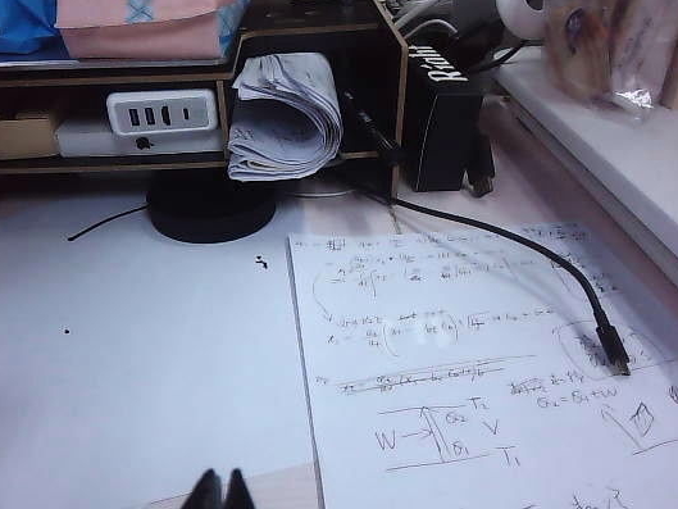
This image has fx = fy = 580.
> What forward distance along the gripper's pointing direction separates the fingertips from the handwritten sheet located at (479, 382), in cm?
15.7 cm in the pointing direction.
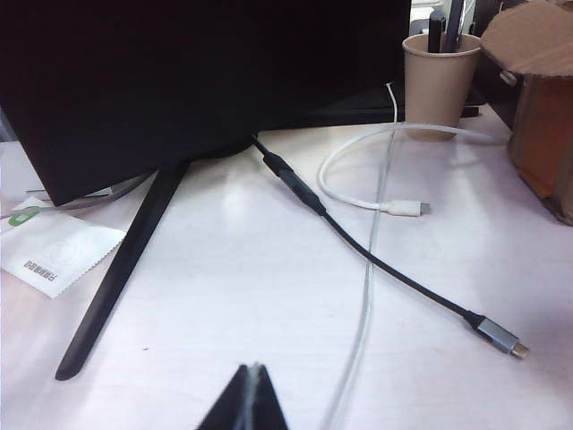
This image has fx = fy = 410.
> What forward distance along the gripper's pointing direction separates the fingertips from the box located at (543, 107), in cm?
24.6 cm in the pointing direction.
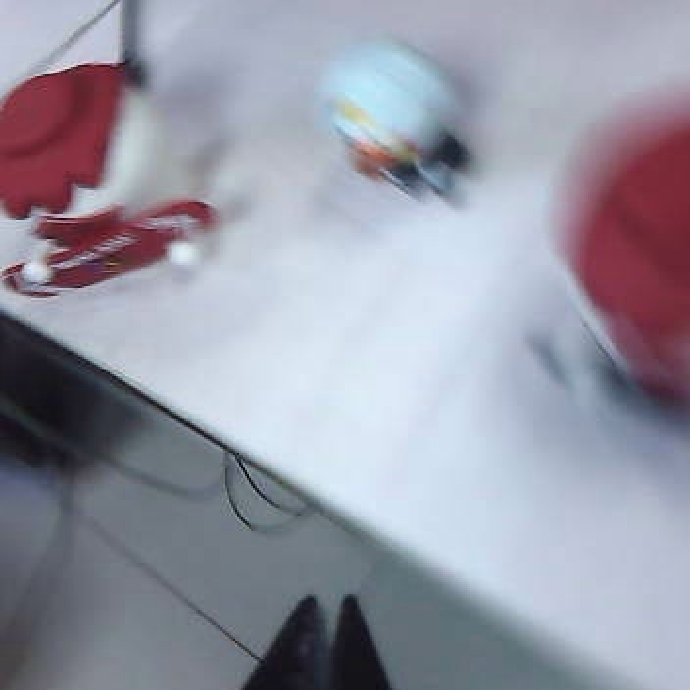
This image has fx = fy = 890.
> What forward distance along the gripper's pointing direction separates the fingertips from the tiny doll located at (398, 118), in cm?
20.1 cm in the pointing direction.
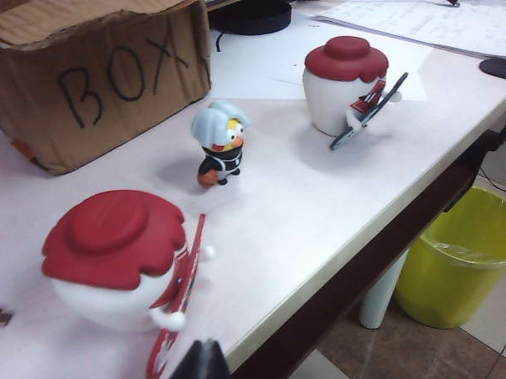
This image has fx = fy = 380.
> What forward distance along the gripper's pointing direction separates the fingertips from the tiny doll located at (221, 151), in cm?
18.2 cm in the pointing direction.
